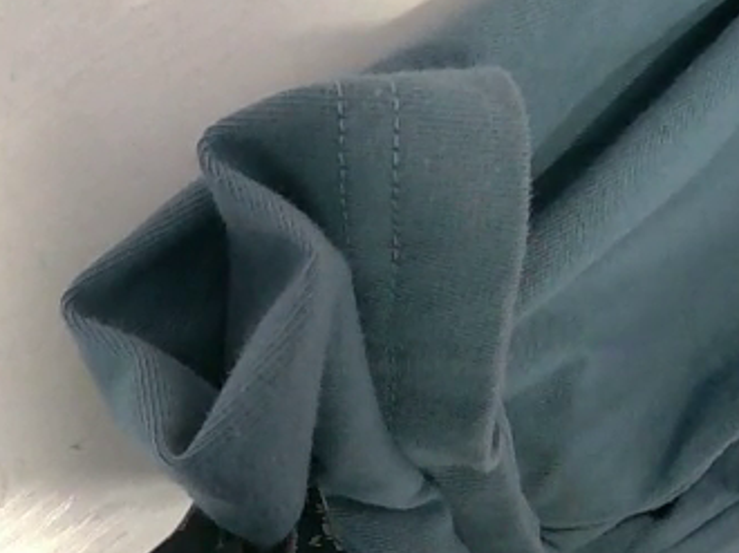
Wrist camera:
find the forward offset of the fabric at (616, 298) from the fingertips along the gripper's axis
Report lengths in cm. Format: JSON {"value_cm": 3.2}
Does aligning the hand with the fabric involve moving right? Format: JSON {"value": true}
